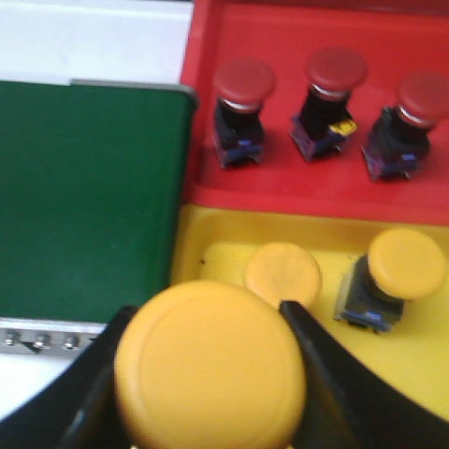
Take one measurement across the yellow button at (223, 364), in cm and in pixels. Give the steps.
Actual span ≈ 3.6 cm
Edges: (115, 364), (302, 364)
Span in the image = 302 - 115 = 187 px
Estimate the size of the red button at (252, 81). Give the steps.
Actual span ≈ 3.7 cm
Edges: (214, 81), (275, 81)
Span in the image = 275 - 214 = 61 px
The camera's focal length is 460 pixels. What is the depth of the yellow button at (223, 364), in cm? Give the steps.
Depth = focal length * actual span / span in the image = 460 * 3.6 / 187 = 8.9 cm
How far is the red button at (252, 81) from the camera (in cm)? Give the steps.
Depth = focal length * actual span / span in the image = 460 * 3.7 / 61 = 27.9 cm
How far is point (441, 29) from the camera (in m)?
0.417
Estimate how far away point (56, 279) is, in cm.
22.8
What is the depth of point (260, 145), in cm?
32.1
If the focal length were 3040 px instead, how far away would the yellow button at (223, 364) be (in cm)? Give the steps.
Depth = focal length * actual span / span in the image = 3040 * 3.6 / 187 = 58.5 cm
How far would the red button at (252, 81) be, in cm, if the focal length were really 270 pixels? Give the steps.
Depth = focal length * actual span / span in the image = 270 * 3.7 / 61 = 16.4 cm
